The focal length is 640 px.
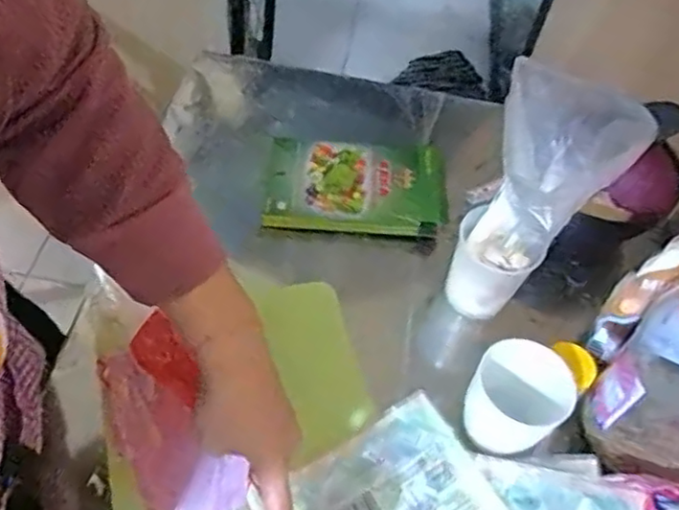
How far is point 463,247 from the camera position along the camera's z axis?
601 mm

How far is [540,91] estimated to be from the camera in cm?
56.8

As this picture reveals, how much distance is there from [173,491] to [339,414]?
0.162 metres

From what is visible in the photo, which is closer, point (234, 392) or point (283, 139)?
point (234, 392)

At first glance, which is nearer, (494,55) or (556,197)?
(556,197)

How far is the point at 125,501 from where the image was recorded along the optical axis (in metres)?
0.508

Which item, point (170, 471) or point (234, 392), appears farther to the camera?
point (170, 471)

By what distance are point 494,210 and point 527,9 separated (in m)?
1.765

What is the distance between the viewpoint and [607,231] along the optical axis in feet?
2.142

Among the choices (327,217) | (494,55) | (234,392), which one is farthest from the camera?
(494,55)

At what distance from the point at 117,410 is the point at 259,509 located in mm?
187

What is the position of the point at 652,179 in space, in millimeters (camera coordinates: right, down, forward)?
(333, -80, 708)

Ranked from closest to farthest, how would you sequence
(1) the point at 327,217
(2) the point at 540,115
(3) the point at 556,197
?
1. (3) the point at 556,197
2. (2) the point at 540,115
3. (1) the point at 327,217

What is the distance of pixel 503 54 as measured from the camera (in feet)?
7.209

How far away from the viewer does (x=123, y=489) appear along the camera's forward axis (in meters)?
0.513

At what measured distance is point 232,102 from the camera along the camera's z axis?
0.800m

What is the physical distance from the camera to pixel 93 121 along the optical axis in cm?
34.3

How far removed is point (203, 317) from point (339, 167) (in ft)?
1.227

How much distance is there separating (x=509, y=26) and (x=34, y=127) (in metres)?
2.103

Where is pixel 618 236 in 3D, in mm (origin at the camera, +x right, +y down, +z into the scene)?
(273, -18, 651)

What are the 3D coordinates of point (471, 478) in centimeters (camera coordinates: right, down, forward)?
(10.9, 18.6, 54.3)

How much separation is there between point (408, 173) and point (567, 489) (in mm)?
360

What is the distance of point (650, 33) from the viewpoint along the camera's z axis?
155.4 cm
